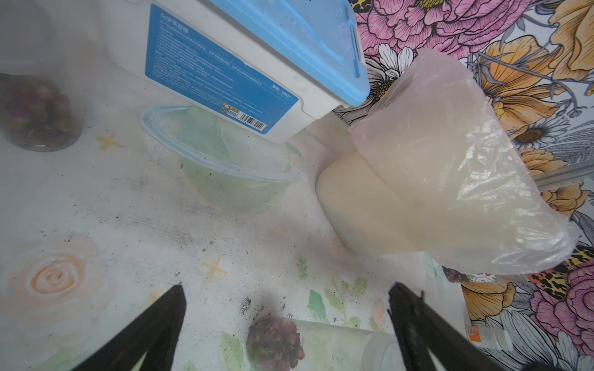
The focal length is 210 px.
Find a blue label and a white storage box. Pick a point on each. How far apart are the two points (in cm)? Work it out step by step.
Blue label: pixel (190, 65), depth ≈ 25.0 cm
White storage box: pixel (269, 71), depth ≈ 25.1 cm
Difference in the image plane ≈ 9.4 cm
Depth difference = 25.1 − 25.0 = 0.1 cm
Distance = √(difference in the image plane² + depth difference²) = √(9.4² + 0.1²) = 9.4 cm
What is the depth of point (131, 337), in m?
0.066
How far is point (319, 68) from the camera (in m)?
0.228
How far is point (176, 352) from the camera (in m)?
0.210
